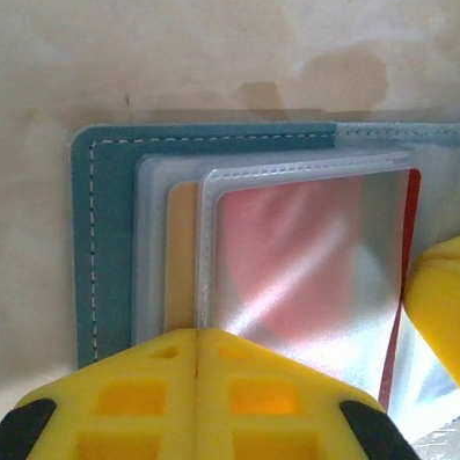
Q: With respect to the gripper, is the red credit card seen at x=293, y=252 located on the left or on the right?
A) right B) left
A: A
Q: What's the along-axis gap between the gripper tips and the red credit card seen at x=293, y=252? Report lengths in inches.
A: 0.6 in
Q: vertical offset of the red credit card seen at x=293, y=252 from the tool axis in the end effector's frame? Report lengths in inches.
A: Up 0.6 in
